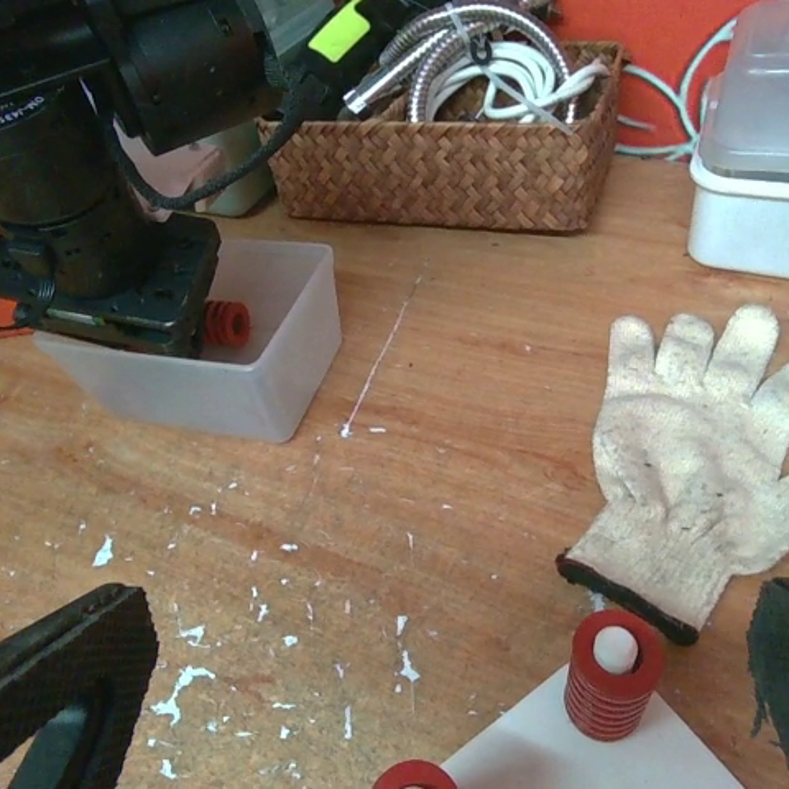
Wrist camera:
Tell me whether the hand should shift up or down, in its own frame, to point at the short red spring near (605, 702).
down
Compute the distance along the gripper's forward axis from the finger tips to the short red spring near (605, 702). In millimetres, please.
71
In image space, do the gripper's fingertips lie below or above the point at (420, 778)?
above
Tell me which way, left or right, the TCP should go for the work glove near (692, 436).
right
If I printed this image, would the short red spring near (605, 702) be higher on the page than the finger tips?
no
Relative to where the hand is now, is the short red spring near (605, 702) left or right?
right
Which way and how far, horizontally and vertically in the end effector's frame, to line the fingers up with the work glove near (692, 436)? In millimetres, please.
right: 128 and down: 103
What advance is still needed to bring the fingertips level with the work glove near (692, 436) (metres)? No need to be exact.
0.23
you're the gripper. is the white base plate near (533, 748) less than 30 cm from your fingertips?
yes
